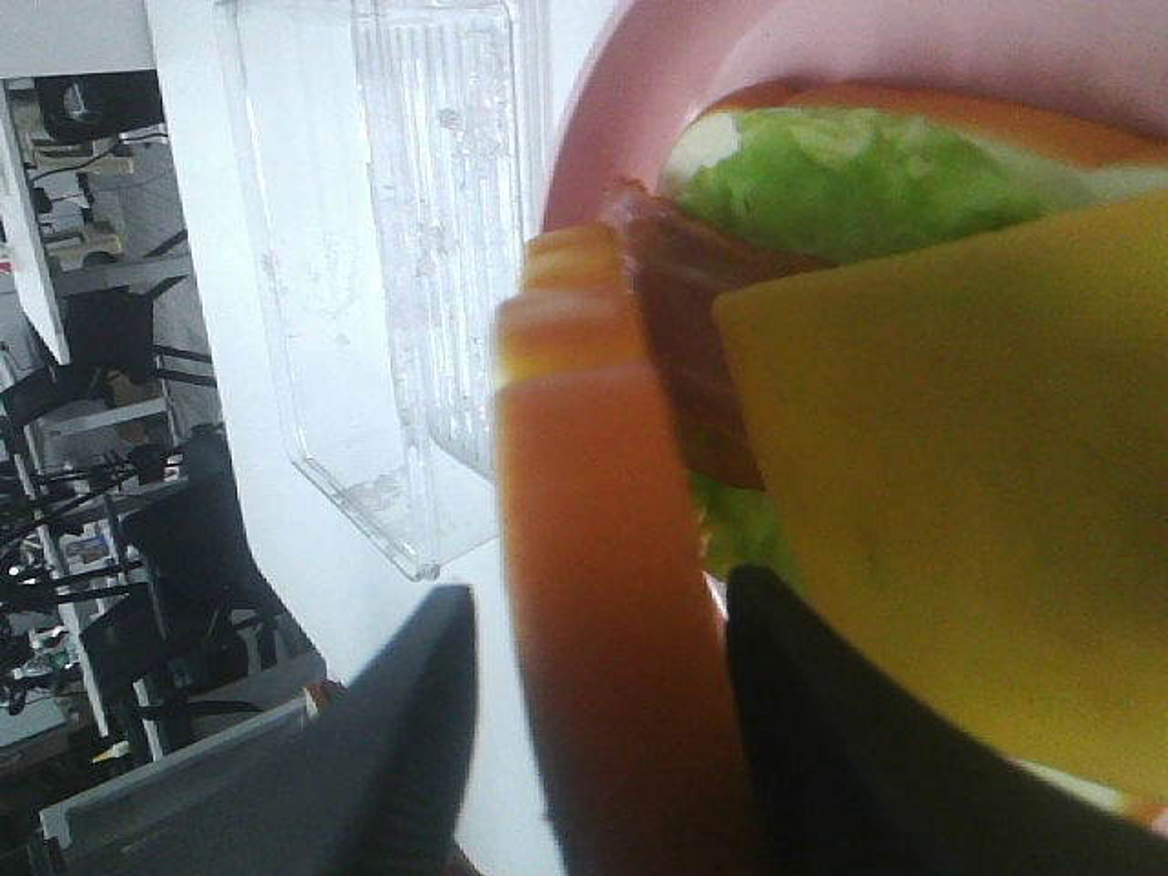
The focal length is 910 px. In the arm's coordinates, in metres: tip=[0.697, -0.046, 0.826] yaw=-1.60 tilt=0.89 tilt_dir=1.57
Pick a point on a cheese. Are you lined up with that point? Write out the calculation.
Cheese: pixel (933, 473)
Going straight down, the gripper lands at: (857, 504)
Offset right in the image: about 0.013 m
Offset up in the image: about 0.011 m
Image right, in the arm's axes = (cos(yaw), sin(yaw)) = (cos(-1.60), sin(-1.60)) = (-0.029, -1.000)
Image up, in the arm's axes = (-sin(yaw), cos(yaw)) = (1.000, -0.029)
Move = offset right * image right + offset up * image up = 0.013 * (-0.029, -1.000) + 0.011 * (1.000, -0.029) = (0.011, -0.013) m
New position = tip + move = (0.697, -0.046) + (0.011, -0.013) = (0.708, -0.059) m
Length of the move = sqrt(0.011^2 + (-0.013)^2) = 0.017 m
Lined up (within 0.02 m)? 0.017 < 0.02, so yes
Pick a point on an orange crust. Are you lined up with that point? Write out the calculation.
Orange crust: pixel (614, 657)
Going straight down, the gripper lands at: (857, 504)
Offset right in the image: about 0.017 m, after correcting for the viewing angle (in raw pixels, the point is left of the landing spot)
Offset up in the image: about 0.013 m, after correcting for the viewing angle (in raw pixels, the point is below the landing spot)
Image right, in the arm's axes = (cos(yaw), sin(yaw)) = (cos(-1.60), sin(-1.60)) = (-0.029, -1.000)
Image up, in the arm's axes = (-sin(yaw), cos(yaw)) = (1.000, -0.029)
Move = offset right * image right + offset up * image up = 0.017 * (-0.029, -1.000) + 0.013 * (1.000, -0.029) = (0.013, -0.017) m
New position = tip + move = (0.697, -0.046) + (0.013, -0.017) = (0.710, -0.063) m
Length of the move = sqrt(0.013^2 + (-0.017)^2) = 0.021 m
Lined up (within 0.02 m)? 0.021 >= 0.02, so no
